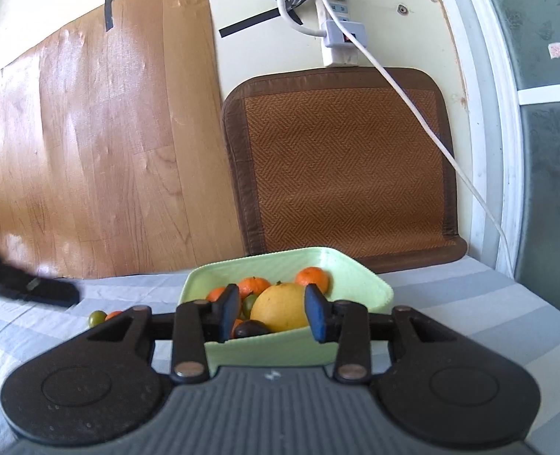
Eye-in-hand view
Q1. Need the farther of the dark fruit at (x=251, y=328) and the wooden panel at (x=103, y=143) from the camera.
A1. the wooden panel

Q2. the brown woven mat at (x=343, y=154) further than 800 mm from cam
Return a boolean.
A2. false

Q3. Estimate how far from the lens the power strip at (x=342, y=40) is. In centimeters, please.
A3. approx. 32.0 cm

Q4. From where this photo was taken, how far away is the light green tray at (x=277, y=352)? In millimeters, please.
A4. approx. 174 mm

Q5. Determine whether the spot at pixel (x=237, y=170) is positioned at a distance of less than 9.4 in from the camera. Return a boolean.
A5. false

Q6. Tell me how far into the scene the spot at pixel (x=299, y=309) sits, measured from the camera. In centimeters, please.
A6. approx. 20.3 cm

